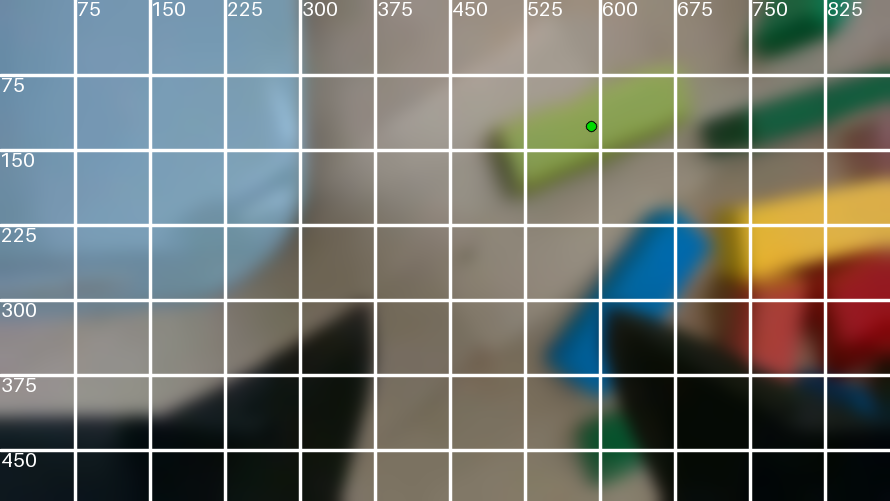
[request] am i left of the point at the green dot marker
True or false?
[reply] True.
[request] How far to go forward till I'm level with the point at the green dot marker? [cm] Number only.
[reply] 7.3
